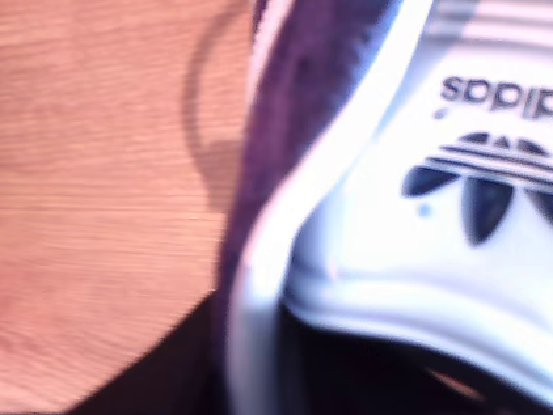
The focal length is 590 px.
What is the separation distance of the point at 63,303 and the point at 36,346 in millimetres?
19

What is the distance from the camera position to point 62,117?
0.163 metres

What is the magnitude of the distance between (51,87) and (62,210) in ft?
0.116

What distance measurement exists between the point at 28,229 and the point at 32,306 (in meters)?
0.025

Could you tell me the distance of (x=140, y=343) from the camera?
0.176 m

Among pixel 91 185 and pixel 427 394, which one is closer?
pixel 427 394

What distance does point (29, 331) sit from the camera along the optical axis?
0.604 ft

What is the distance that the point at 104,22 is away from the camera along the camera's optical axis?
0.153 meters

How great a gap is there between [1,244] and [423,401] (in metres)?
0.139

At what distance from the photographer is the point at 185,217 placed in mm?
163

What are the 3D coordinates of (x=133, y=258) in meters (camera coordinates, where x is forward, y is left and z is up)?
(0.169, 0.041, -0.014)

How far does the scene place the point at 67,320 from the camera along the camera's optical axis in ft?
0.590

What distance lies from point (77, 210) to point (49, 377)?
0.184 feet

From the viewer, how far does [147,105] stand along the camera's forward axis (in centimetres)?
15.6

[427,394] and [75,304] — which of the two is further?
[75,304]

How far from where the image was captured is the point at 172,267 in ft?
0.549

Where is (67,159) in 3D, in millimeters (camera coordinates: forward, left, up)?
(166, 59, 14)

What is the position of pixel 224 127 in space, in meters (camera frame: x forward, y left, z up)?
(0.153, 0.013, 0.021)

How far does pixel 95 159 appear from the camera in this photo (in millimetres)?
164

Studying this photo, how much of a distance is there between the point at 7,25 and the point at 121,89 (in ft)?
0.122

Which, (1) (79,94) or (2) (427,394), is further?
(1) (79,94)
